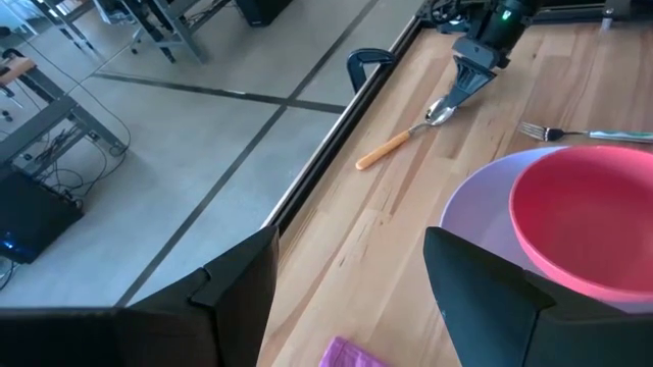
State the lateral offset of the fork near (x=547, y=134) with respect to the gripper tips.
A. right by 0.279 m
B. left by 0.279 m
A
left or right to line up w/ the yellow handle near (x=395, y=142)?
A. left
B. right
B
In this picture, how far from the camera is the fork near (x=547, y=134)?
A. 0.435 m
B. 0.935 m
A
how far ahead along the gripper direction is the yellow handle near (x=395, y=142)
A. 0.668 m
B. 0.415 m
B
